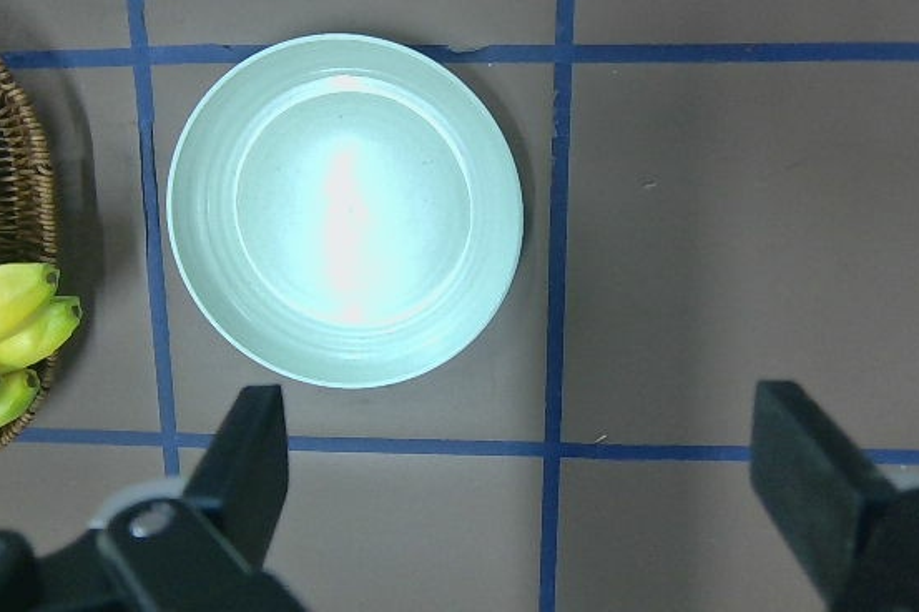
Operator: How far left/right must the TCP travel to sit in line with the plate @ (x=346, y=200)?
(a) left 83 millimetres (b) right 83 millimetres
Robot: (a) left 83 millimetres
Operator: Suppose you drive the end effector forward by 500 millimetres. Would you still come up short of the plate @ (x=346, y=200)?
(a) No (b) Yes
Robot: (a) No
